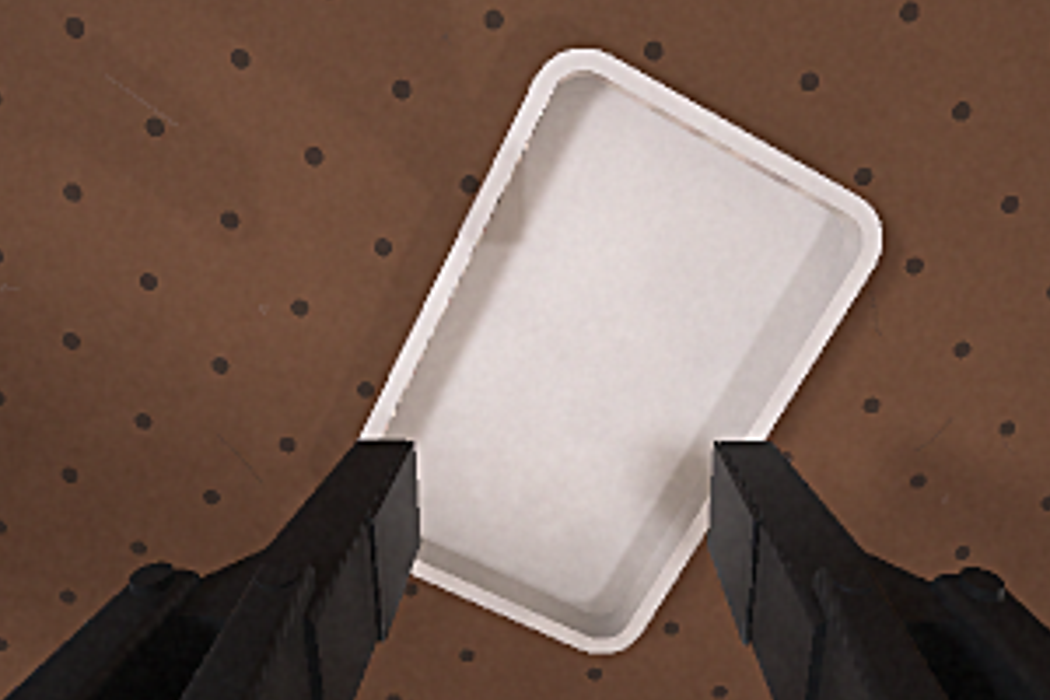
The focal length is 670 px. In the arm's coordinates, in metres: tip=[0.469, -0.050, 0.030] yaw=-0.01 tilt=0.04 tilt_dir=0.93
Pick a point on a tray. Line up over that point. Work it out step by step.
Tray: pixel (610, 344)
Where the gripper would land: (558, 370)
Offset right in the picture: about 0.016 m
Offset up in the picture: about 0.008 m
Picture right, in the arm's axes = (cos(yaw), sin(yaw)) = (cos(-0.01), sin(-0.01)) = (1.000, -0.010)
Picture up, in the arm's axes = (-sin(yaw), cos(yaw)) = (0.010, 1.000)
Move = offset right * picture right + offset up * picture up = 0.016 * (1.000, -0.010) + 0.008 * (0.010, 1.000) = (0.016, 0.008) m
Goal = tip + move = (0.469, -0.050) + (0.016, 0.008) = (0.485, -0.042) m
Length of the move = sqrt(0.016^2 + 0.008^2) = 0.018 m
Already lined up (within 0.02 m)? 0.018 < 0.02, so yes
